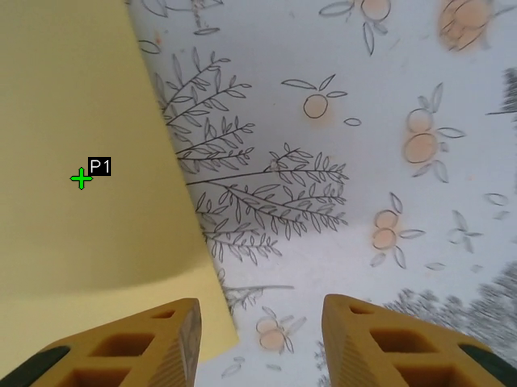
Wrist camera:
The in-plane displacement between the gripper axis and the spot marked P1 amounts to 0.060 metres left and 0.032 metres up.
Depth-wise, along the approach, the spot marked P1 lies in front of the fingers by 0.026 metres.
